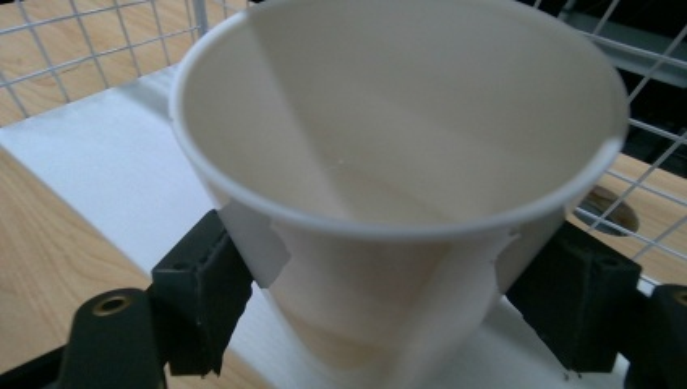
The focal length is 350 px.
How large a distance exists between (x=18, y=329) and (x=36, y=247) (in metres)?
0.04

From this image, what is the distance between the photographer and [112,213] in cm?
17.5

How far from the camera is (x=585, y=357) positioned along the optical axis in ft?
0.22

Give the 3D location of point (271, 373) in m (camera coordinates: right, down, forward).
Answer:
(-0.027, 0.068, 0.132)

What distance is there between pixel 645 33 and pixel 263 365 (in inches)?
69.80

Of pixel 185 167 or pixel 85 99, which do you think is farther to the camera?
pixel 85 99

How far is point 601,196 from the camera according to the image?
25.1cm

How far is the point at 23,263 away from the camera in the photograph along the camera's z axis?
0.17 meters

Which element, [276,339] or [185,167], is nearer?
[276,339]

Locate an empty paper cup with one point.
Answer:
(397, 201)

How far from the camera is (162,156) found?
0.20 meters

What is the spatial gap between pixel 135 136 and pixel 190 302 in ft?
0.62

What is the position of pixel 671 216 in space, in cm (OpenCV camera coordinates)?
(22.8, 1.5, 24.2)

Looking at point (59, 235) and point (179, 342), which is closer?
point (179, 342)

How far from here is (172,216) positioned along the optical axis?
0.18m

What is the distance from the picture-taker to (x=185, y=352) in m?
0.07

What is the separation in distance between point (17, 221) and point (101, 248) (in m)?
0.05

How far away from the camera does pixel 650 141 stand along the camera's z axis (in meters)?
1.41
